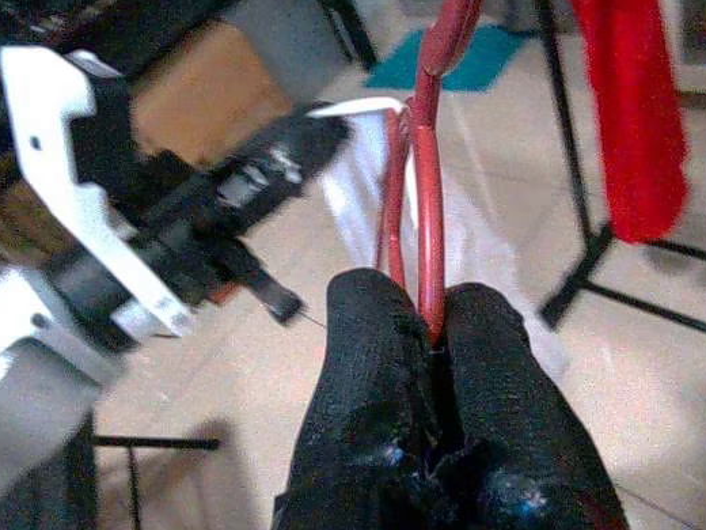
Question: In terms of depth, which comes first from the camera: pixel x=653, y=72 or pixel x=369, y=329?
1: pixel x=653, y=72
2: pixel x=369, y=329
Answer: 2

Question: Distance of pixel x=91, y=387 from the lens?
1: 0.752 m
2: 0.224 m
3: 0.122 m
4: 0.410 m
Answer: 2

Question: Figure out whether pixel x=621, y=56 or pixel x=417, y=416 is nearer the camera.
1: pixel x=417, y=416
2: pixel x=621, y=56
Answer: 1

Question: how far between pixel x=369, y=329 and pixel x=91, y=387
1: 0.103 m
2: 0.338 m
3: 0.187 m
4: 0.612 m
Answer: 3

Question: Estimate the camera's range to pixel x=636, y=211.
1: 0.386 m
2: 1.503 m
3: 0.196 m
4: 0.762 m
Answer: 4

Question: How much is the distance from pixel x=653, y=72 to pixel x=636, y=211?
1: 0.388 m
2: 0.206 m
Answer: 2

